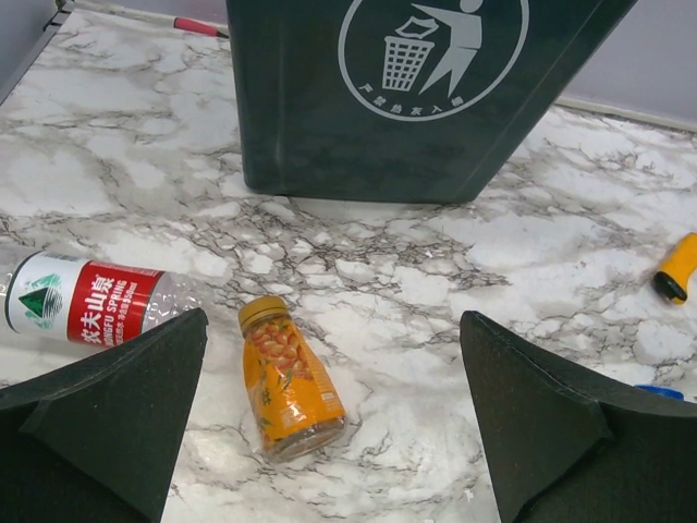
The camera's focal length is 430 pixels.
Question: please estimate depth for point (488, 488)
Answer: 33.6 cm

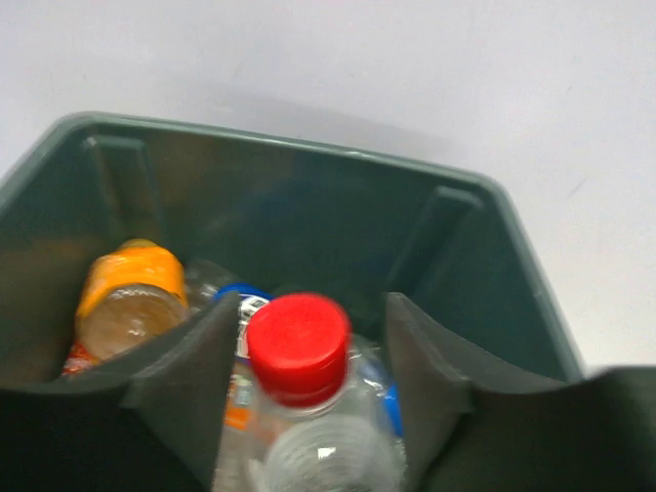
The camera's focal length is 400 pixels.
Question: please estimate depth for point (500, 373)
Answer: 7.5 cm

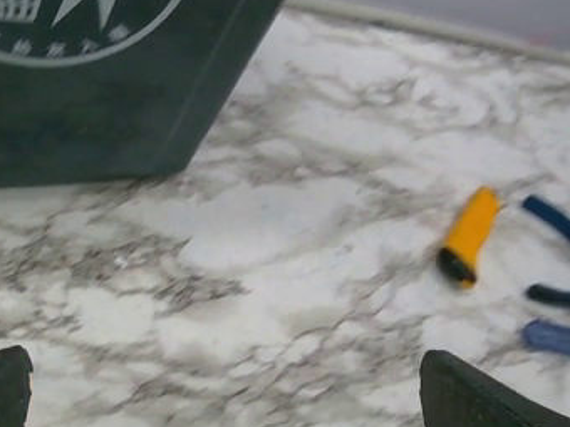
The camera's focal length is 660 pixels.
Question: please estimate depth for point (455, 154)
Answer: 66.2 cm

